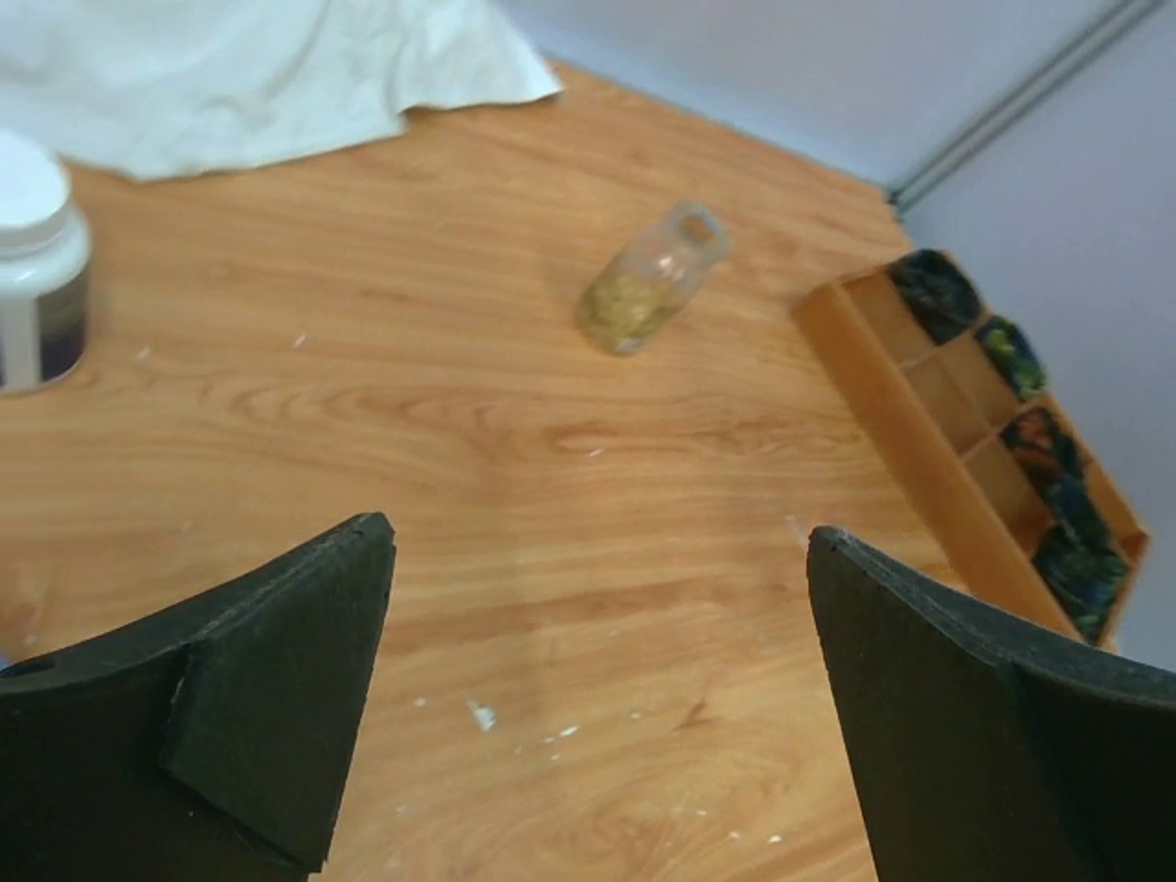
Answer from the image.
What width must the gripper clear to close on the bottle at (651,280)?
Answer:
Approximately 1.9 inches
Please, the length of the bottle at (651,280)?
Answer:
Approximately 4.0 inches
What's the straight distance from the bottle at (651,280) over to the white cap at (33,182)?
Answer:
Approximately 11.0 inches
